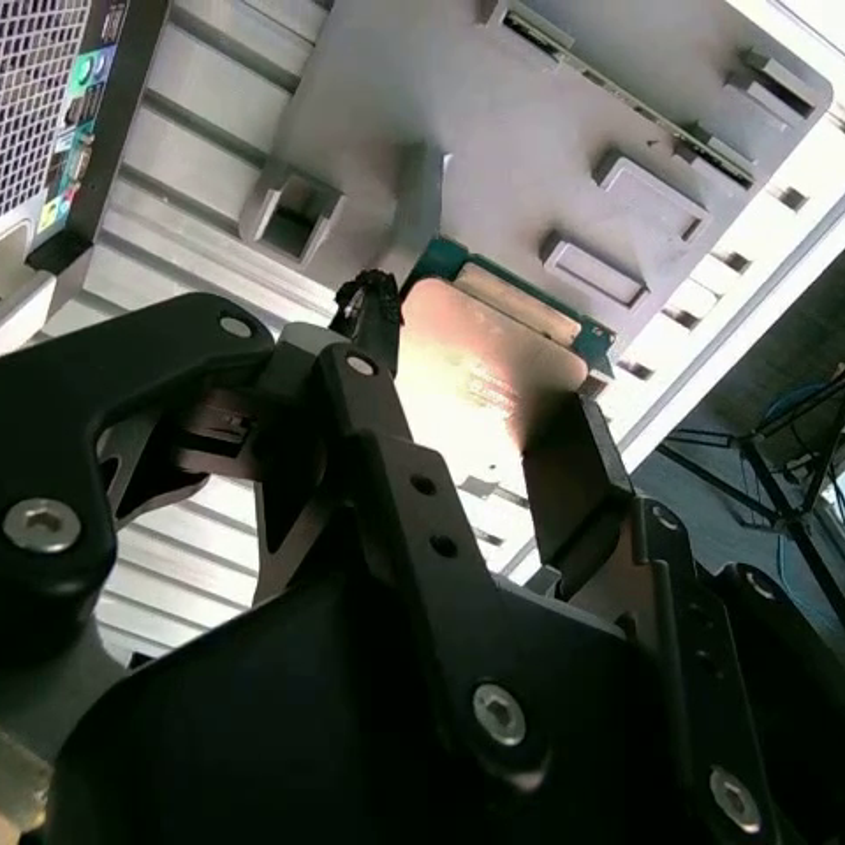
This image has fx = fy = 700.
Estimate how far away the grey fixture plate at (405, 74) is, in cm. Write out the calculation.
Physical size ≈ 21.7 cm
Edge pixels: (296, 94), (754, 192)
Apparent size = sqrt((754 - 296)^2 + (192 - 94)^2) = 468 px
Distance from the camera = focal length * physical size / apparent size = 700 * 21.7 / 468 = 32.5 cm
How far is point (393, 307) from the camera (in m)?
0.14
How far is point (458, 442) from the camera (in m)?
0.16
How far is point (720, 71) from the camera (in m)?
0.31
